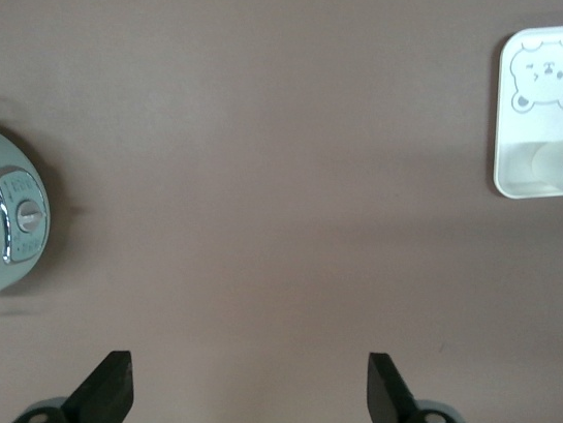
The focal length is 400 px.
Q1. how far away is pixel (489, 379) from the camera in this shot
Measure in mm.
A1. Around 640 millimetres

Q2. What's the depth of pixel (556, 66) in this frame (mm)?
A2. Around 541 millimetres

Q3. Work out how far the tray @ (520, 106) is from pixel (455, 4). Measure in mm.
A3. Around 162 millimetres

